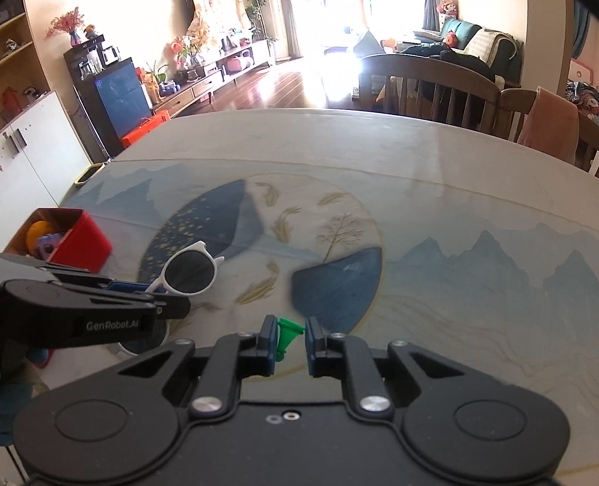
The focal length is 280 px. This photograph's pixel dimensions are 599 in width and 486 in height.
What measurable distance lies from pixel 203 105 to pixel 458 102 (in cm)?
283.6

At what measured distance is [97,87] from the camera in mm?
1463

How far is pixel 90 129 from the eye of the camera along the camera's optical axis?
162.6cm

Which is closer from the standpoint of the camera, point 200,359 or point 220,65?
point 200,359

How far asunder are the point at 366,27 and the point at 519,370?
472.8cm

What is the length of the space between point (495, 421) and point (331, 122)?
0.455 m

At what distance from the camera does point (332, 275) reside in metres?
0.236

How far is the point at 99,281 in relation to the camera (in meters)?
0.174

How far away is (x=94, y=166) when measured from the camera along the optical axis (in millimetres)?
1635

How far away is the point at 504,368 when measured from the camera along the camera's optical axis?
157mm

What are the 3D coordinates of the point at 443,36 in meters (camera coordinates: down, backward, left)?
(-2.722, -2.617, -1.887)

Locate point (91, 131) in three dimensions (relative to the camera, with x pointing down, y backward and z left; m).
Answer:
(-0.885, -1.642, 1.589)

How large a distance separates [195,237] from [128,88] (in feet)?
7.561

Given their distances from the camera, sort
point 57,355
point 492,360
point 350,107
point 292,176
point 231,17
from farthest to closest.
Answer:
point 231,17 → point 350,107 → point 292,176 → point 57,355 → point 492,360

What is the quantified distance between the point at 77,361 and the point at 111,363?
5.2cm

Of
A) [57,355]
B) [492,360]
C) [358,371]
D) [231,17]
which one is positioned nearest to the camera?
[358,371]

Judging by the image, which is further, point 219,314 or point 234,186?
point 234,186

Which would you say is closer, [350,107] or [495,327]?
[495,327]

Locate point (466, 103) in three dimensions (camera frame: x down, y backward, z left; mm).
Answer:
(-436, -691, -512)

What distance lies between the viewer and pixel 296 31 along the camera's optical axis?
3602 mm

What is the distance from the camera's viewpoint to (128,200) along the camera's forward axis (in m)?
0.365

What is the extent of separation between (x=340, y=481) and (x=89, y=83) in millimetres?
2422

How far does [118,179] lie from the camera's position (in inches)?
16.51
